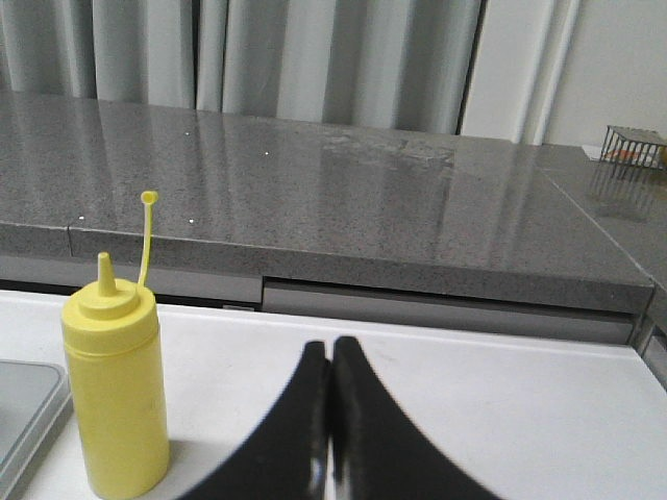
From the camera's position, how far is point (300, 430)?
0.08m

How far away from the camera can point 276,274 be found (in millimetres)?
604

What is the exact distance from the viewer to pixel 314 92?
1132 mm

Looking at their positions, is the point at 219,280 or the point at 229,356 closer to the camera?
the point at 229,356

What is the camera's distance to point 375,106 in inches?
45.45

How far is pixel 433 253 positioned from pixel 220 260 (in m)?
0.25

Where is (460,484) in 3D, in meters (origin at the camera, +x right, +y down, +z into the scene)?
(0.016, 0.030, 0.063)

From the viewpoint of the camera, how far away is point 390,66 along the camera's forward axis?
110.6cm

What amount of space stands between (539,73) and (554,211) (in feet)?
1.43

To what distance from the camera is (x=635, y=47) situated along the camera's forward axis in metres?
1.05

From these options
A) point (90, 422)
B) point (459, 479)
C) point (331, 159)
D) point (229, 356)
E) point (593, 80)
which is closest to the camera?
point (459, 479)

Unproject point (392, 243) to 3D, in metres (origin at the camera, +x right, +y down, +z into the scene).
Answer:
(0.076, 0.006, 0.627)

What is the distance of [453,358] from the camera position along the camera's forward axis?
58.7 centimetres

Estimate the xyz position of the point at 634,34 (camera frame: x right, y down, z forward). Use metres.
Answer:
(0.610, -0.408, 1.039)

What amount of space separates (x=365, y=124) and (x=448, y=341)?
2.239 feet

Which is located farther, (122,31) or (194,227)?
(122,31)

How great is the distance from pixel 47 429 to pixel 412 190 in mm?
571

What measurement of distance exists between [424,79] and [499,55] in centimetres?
15.9

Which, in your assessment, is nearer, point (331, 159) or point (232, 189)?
point (232, 189)

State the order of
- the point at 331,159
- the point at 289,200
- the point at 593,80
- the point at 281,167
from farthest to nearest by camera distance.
the point at 593,80 → the point at 331,159 → the point at 281,167 → the point at 289,200

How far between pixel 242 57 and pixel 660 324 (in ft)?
2.97

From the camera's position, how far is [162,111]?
1091 millimetres

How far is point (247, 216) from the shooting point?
661 mm
